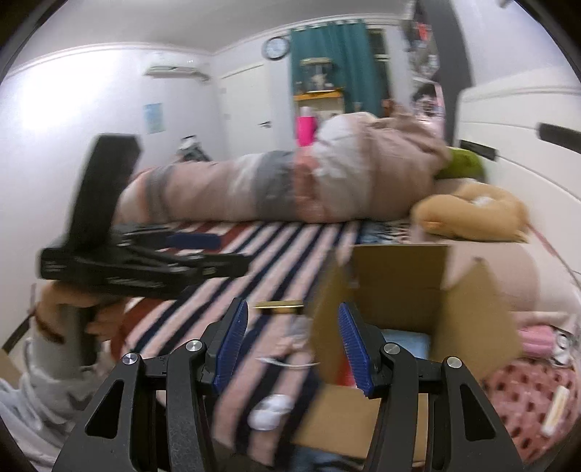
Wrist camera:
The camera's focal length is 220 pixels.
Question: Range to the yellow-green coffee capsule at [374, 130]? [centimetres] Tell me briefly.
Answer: This photo doesn't show any yellow-green coffee capsule.

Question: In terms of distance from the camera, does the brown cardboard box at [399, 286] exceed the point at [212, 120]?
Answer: no

